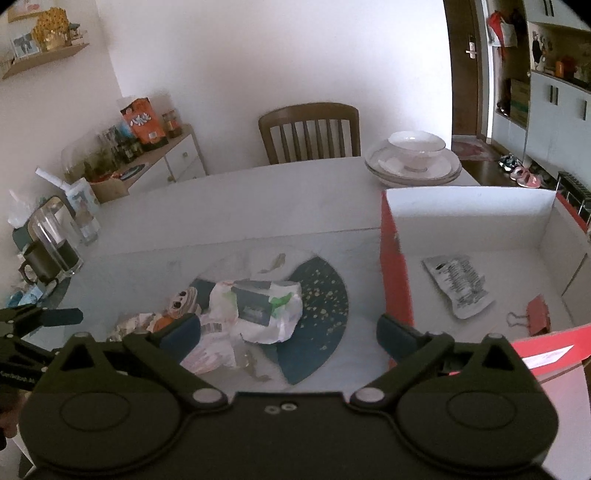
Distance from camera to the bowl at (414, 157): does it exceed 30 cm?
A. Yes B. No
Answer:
A
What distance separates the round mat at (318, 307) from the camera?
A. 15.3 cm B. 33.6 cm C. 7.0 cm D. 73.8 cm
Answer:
B
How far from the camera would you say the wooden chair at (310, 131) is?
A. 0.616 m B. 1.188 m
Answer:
B
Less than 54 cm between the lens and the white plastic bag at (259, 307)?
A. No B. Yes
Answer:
B
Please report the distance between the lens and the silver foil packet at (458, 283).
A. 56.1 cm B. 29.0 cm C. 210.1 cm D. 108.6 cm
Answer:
B
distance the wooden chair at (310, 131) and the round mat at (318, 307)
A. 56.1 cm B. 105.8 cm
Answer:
B
